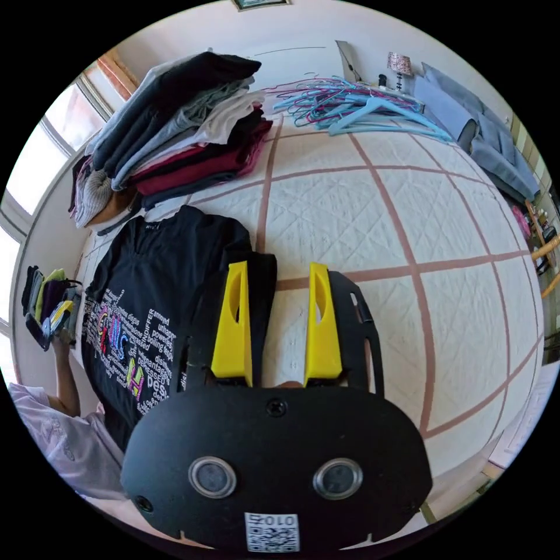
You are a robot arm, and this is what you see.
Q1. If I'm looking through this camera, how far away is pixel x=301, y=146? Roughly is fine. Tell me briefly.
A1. From the viewpoint of this photo, pixel x=301, y=146 is 26cm away.

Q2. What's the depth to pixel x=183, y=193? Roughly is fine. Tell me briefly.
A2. Pixel x=183, y=193 sits 28cm from the camera.

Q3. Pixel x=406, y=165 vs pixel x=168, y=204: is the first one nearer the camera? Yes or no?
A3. Yes.

